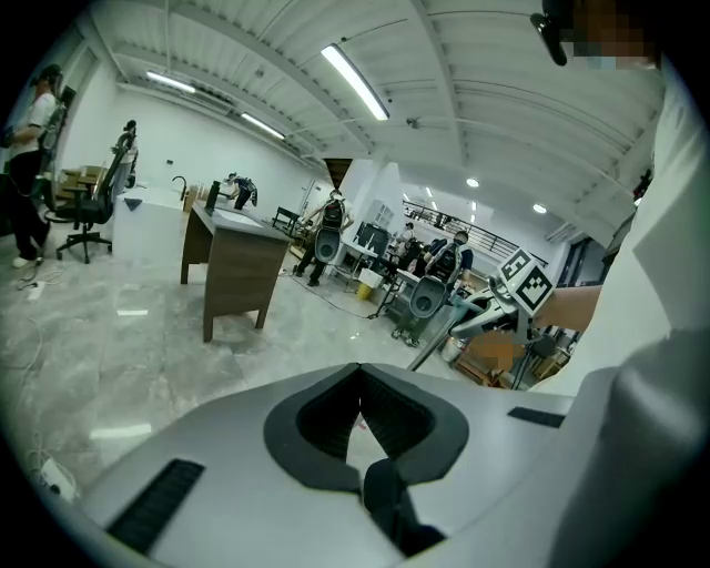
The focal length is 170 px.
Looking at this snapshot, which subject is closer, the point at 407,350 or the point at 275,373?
the point at 275,373

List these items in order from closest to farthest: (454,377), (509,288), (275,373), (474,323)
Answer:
(509,288) < (474,323) < (275,373) < (454,377)

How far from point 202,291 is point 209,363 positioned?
0.64 m

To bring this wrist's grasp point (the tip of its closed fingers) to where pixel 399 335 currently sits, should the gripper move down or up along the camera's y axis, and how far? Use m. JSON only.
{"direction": "down", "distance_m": 0.466}

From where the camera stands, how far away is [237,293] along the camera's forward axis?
0.83 meters

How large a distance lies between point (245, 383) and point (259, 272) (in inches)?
23.98

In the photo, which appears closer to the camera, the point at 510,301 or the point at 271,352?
the point at 510,301

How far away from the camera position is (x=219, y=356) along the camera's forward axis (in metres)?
0.73

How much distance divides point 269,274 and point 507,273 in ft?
3.48

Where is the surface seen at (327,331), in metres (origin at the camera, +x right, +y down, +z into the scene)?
(-0.225, 0.379, 1.288)

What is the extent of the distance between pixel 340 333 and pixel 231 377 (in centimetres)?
82.4

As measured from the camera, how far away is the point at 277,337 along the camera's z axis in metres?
1.04

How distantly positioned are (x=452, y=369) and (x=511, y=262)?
1608 millimetres

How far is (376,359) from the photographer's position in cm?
121.6

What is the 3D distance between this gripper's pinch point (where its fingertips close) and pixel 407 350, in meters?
1.52

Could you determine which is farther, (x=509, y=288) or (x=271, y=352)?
(x=271, y=352)

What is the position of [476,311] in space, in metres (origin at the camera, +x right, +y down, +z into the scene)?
(0.218, 0.050, 0.264)

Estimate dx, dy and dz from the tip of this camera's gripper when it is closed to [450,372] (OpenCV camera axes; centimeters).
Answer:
(89.5, 79.6, 125.7)

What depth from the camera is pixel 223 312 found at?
0.80 m

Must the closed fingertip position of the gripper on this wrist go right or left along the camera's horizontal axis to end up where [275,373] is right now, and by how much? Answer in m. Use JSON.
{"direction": "left", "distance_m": 0.462}

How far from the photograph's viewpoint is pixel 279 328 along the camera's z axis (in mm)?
1104

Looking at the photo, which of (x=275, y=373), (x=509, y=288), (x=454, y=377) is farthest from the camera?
(x=454, y=377)

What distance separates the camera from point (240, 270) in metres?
0.78

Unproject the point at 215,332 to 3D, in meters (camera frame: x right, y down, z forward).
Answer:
(-0.870, 0.304, 0.840)

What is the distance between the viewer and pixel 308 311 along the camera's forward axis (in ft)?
4.60

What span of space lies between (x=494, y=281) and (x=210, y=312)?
115.4cm

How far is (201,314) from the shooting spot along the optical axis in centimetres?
87.1
